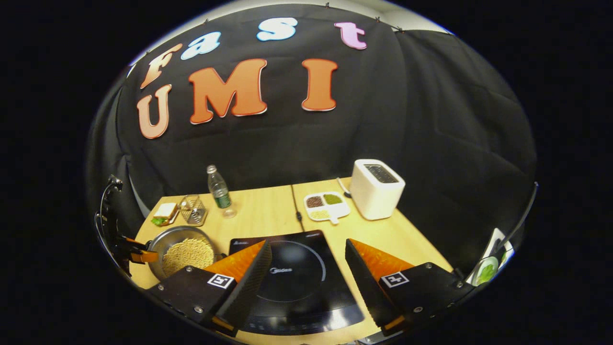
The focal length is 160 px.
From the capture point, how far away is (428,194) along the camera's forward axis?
0.626 metres

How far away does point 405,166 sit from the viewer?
2.482 ft

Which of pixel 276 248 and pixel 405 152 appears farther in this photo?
pixel 405 152

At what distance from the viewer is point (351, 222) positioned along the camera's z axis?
49.9 cm

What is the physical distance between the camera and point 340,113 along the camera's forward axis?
0.635 metres

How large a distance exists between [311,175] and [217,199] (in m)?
0.509

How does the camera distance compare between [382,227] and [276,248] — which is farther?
[382,227]

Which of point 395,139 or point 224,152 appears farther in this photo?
point 395,139

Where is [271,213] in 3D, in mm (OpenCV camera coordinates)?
(-132, 160, 545)

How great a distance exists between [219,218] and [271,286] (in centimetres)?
38.5

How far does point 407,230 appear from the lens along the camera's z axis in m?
0.425

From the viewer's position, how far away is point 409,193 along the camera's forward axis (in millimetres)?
748

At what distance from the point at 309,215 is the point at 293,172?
0.331m

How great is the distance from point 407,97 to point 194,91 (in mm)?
1078

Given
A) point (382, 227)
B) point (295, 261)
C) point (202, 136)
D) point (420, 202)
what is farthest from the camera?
point (420, 202)

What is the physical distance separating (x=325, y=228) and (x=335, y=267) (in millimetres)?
186

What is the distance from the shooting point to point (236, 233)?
1.455ft

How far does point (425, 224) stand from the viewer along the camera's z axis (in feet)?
2.118

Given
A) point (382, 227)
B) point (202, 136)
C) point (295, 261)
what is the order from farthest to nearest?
point (202, 136), point (382, 227), point (295, 261)

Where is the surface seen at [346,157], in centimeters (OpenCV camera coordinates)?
(20.9, -11.4, 80.4)

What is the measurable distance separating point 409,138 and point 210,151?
3.433 ft

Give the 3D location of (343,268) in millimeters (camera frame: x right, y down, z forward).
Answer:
(96, 276, 326)

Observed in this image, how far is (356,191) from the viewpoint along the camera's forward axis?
0.578 meters
